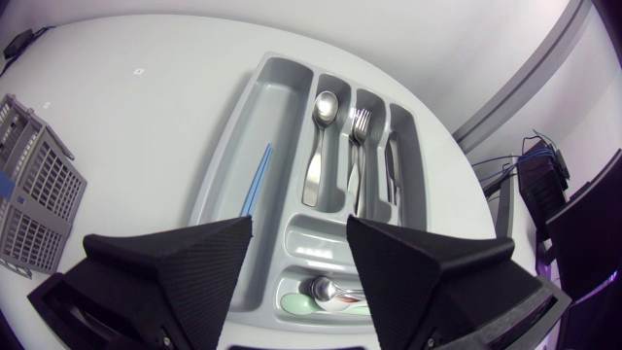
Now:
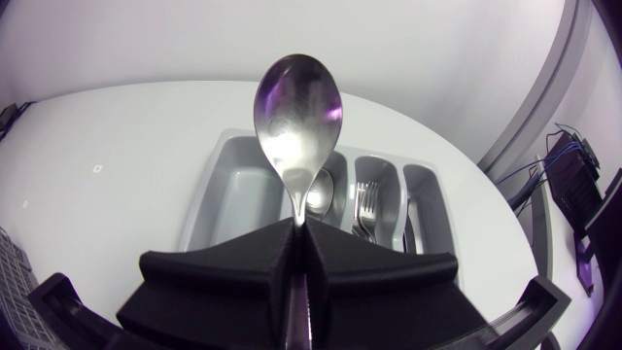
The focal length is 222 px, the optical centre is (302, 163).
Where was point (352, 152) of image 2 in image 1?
[354, 83]
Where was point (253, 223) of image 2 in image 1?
[277, 120]
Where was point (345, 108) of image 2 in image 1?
[350, 63]
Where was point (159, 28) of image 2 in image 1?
out of view
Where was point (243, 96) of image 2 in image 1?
[270, 38]
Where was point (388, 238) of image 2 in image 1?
[374, 148]
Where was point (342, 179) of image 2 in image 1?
[346, 101]
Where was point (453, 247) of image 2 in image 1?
[421, 165]
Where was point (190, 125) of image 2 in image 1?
[227, 51]
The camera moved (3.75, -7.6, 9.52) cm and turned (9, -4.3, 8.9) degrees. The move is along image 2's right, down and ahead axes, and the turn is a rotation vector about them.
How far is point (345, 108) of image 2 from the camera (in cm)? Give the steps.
Match in image 1: (350, 63)
Lens distortion: too large to triangulate
Estimated depth ≈ 42.5 cm
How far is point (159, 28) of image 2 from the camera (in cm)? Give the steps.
Match in image 1: out of view, so can't triangulate
Estimated depth ≈ 33.0 cm
